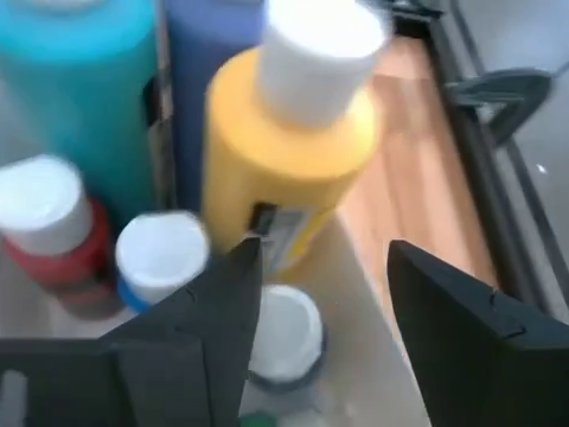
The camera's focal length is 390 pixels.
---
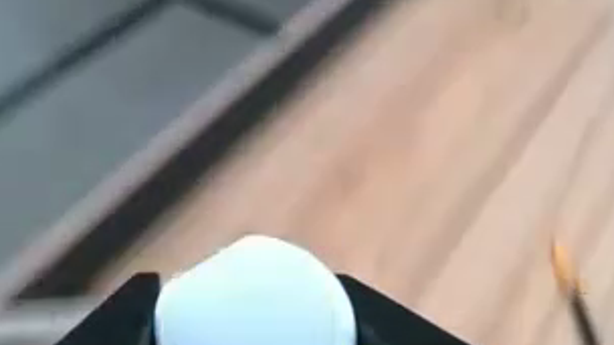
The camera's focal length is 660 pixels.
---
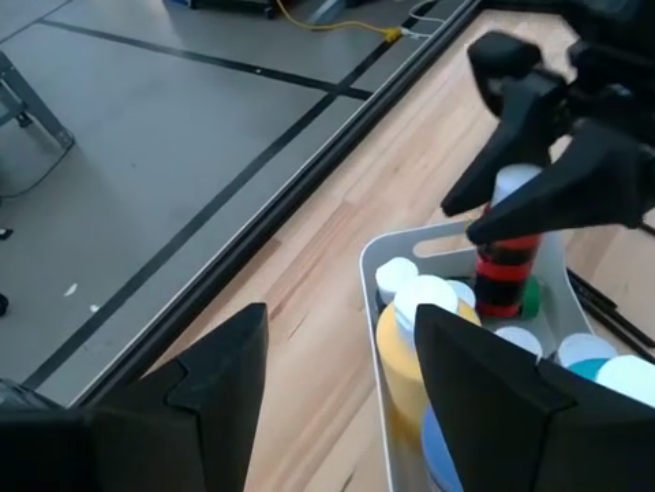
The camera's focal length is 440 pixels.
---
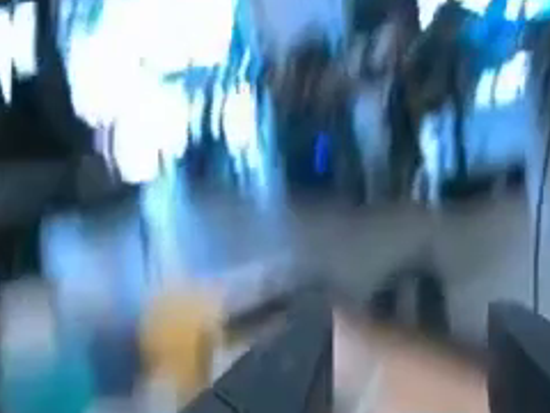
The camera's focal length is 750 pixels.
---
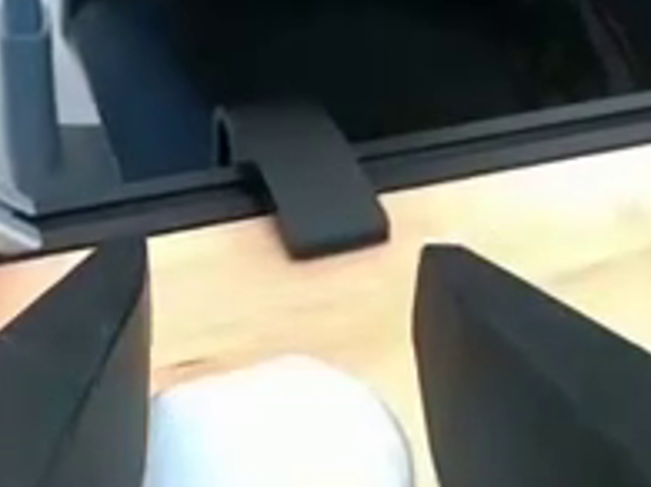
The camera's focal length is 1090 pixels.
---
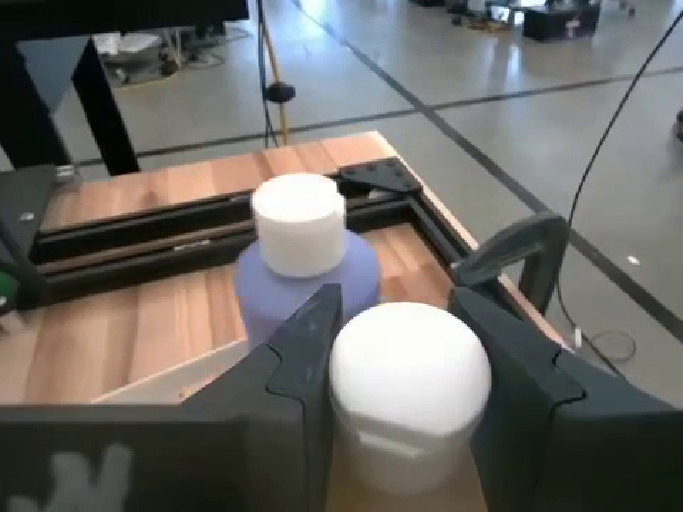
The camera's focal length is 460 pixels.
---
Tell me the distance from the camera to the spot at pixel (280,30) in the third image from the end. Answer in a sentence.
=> Seen from the camera, the spot at pixel (280,30) in the third image from the end lies at a depth of 461.6 centimetres.
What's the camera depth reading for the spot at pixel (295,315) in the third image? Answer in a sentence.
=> The photo places the spot at pixel (295,315) in the third image at a depth of 39.9 centimetres.
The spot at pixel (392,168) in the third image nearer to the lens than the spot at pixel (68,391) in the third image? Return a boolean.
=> True
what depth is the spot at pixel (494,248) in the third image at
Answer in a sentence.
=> The camera sees the spot at pixel (494,248) in the third image at a depth of 25.3 centimetres.
